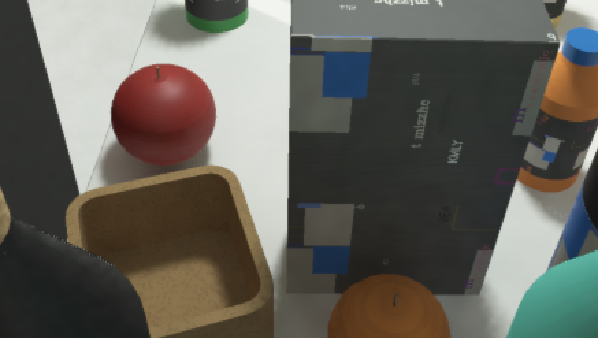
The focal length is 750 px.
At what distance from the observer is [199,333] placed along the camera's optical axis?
0.451 m

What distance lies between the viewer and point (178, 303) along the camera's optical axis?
530 millimetres

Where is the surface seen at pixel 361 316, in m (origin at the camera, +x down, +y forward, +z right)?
(0.088, 0.451, 0.038)

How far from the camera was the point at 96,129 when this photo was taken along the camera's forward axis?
1612 mm

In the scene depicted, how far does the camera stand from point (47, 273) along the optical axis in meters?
0.217

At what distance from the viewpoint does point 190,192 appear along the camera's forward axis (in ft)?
1.766

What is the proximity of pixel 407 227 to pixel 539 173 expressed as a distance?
172 millimetres

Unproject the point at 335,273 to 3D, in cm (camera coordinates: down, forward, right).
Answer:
(7.2, 52.2, 2.6)

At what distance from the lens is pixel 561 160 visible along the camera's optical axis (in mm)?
583

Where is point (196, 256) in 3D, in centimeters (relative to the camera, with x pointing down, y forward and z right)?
(6.4, 55.7, -7.5)

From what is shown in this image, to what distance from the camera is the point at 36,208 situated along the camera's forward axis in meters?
1.103

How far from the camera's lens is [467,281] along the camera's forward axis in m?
0.528

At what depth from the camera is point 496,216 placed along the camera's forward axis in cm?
47.7
